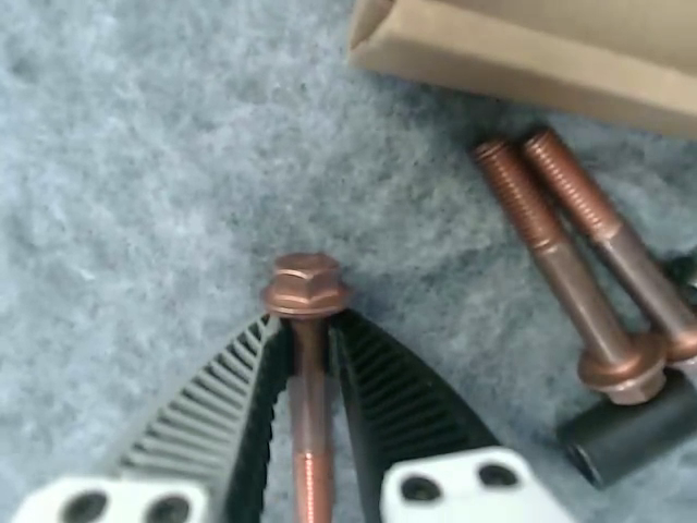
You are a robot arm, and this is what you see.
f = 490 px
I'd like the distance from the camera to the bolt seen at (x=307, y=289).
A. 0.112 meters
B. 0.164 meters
A
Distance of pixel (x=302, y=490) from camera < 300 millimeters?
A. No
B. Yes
B
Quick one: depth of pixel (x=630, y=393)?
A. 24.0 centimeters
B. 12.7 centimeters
B
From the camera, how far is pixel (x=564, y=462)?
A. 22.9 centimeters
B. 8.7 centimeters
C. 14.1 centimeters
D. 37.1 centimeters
C
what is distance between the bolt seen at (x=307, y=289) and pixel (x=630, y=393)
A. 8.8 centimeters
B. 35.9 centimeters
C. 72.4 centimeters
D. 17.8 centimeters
A
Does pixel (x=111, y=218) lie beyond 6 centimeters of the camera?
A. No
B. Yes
B
